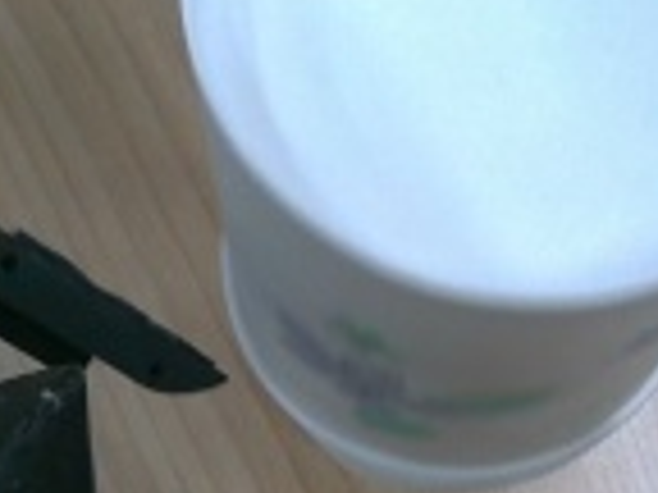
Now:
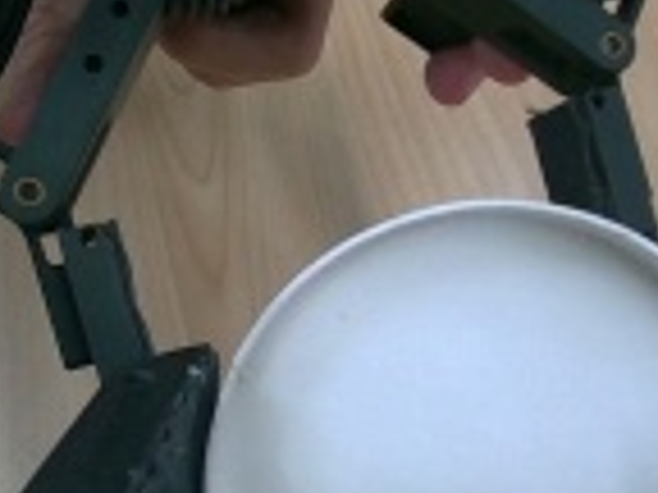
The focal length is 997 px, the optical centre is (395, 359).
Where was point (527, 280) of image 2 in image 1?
out of view
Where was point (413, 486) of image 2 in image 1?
out of view
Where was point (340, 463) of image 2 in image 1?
out of view
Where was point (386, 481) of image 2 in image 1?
out of view
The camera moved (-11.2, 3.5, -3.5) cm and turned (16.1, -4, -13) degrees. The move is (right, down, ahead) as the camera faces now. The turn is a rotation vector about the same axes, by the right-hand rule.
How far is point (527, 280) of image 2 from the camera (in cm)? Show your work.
Match in image 1: out of view, so can't triangulate
Depth by eye ≈ 9.1 cm
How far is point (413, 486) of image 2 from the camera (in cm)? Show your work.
Match in image 1: out of view, so can't triangulate
Depth by eye ≈ 9.0 cm
